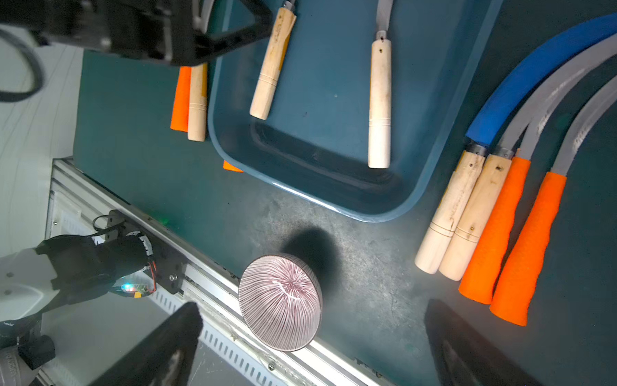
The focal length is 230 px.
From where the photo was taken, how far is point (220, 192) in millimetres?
368

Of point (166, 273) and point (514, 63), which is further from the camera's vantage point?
point (166, 273)

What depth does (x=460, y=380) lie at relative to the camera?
0.081m

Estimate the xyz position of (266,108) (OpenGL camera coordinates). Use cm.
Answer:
(-5.5, 10.4, -30.1)

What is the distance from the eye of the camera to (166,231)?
16.27 inches

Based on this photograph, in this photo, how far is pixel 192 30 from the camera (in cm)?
11.4

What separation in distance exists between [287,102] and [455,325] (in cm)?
28.5

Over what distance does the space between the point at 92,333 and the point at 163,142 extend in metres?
0.466

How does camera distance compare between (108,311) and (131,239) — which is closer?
(131,239)

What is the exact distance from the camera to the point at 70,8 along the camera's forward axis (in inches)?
3.80

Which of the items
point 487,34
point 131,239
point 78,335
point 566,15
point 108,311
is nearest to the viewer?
point 487,34

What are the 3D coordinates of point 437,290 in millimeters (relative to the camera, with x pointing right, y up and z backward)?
(150, -106, -278)

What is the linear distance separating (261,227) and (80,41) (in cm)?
27.2

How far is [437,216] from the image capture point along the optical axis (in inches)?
9.96

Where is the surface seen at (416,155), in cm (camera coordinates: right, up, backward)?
(11.9, 3.9, -25.6)

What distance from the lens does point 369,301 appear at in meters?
0.305

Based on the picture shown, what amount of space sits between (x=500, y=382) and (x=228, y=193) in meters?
0.351

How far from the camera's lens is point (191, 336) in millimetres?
94

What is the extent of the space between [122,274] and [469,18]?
21.80 inches

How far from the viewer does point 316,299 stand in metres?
0.277

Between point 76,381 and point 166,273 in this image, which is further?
point 76,381

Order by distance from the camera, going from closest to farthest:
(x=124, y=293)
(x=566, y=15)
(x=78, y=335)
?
1. (x=566, y=15)
2. (x=124, y=293)
3. (x=78, y=335)

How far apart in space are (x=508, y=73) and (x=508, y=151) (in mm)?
74
